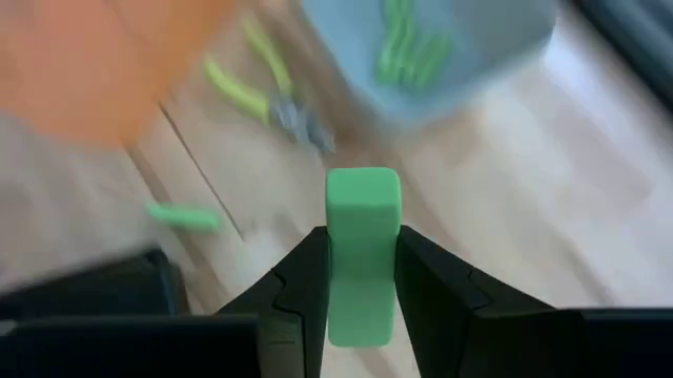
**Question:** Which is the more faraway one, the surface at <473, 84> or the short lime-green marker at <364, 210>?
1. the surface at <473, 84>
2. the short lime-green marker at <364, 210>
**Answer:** 1.

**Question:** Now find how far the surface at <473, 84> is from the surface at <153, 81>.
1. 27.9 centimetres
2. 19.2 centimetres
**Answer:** 1.

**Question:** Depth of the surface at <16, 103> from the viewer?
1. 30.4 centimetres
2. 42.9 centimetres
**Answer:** 1.

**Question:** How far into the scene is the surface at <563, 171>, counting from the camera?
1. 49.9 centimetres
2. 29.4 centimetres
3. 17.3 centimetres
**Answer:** 2.

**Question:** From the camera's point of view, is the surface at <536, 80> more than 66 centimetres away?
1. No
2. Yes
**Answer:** 1.

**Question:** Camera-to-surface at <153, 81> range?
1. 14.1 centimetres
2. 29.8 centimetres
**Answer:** 2.

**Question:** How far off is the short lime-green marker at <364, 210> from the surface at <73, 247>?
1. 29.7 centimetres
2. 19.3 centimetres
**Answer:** 1.

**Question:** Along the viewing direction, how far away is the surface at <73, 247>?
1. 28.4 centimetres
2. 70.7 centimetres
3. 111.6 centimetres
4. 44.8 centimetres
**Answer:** 1.

